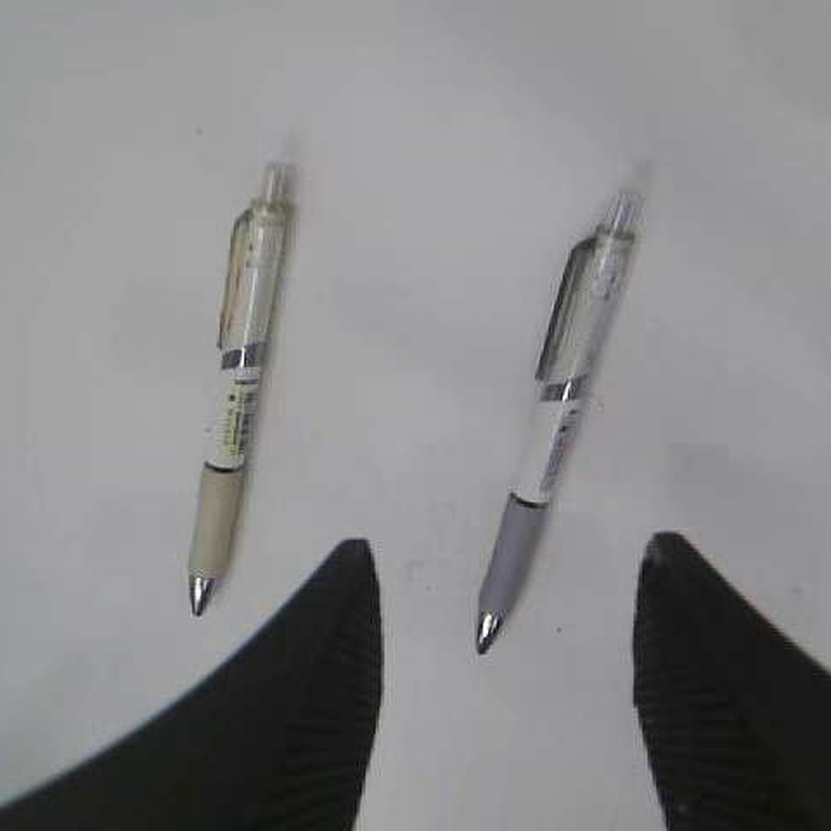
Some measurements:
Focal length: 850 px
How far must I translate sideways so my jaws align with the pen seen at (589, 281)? right: 2.6 cm
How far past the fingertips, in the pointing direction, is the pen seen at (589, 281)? 12.5 cm
